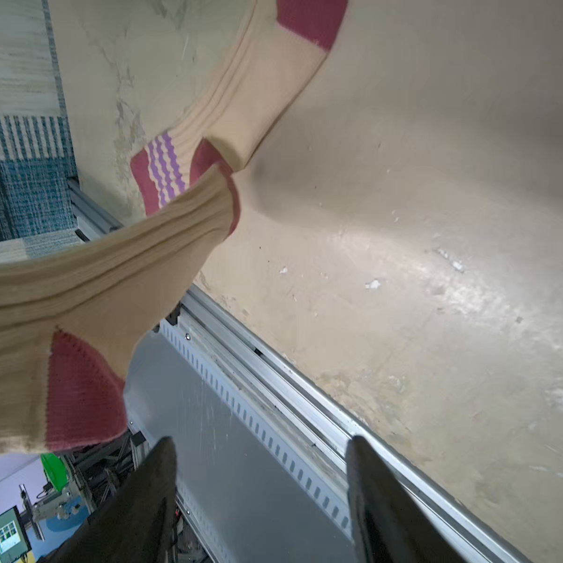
How much further along its pointing direction must the tool tip go to reach the level of the argyle sock @ column 277, row 53 in centimeters? Answer: 19.4cm
How big is the sideways gap from the hand to the argyle sock @ column 277, row 53, and which way in centimeters? Answer: 0.9cm to the right
wrist view, how much up or down to line the jaws with the argyle sock @ column 277, row 53 in centimeters? Answer: 12.0cm up
